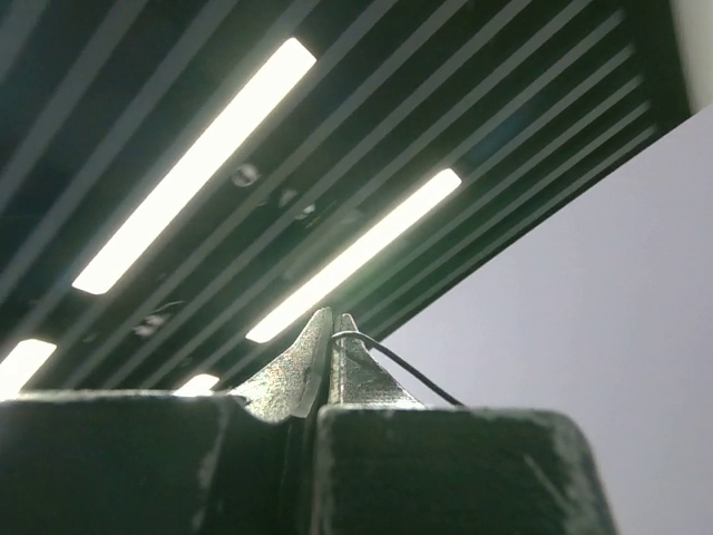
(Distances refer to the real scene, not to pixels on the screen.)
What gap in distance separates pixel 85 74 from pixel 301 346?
4.014 feet

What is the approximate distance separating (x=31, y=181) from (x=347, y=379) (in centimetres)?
145.4

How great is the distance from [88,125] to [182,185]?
11.21 inches

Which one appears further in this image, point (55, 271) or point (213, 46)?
point (55, 271)

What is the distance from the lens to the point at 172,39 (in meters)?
1.036

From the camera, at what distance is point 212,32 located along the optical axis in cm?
104.7

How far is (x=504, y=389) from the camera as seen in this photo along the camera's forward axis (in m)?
0.639

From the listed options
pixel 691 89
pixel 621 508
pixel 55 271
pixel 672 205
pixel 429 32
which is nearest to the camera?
pixel 621 508

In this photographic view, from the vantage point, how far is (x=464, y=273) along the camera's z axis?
200.8 cm

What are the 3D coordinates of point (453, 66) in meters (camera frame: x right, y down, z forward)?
(0.292, -0.601, 1.279)

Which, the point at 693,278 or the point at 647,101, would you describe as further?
the point at 647,101

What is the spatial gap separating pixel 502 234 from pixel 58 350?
1899 millimetres

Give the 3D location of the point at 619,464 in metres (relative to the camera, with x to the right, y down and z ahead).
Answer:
(0.323, 0.236, 0.525)

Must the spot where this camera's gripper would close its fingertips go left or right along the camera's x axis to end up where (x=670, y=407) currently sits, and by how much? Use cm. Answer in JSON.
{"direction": "right", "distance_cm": 38.2}

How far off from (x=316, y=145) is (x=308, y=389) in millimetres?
1316

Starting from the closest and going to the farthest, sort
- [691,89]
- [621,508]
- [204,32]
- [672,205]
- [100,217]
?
1. [621,508]
2. [672,205]
3. [204,32]
4. [100,217]
5. [691,89]

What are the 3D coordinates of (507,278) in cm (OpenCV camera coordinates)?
(24.6, 1.2, 70.1)

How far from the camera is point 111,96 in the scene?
1093 mm

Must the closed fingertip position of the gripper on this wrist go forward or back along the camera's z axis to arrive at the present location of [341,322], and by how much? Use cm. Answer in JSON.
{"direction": "back", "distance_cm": 1.8}

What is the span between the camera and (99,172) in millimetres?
1207

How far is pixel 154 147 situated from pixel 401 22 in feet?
2.490

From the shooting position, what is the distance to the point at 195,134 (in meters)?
1.216

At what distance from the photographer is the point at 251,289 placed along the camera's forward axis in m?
1.728

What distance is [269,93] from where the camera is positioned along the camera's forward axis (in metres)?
1.182

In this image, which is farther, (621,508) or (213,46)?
(213,46)

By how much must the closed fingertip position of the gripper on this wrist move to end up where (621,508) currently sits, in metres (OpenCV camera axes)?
(0.321, 0.264, 0.361)

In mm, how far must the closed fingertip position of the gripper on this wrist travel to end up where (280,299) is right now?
1713
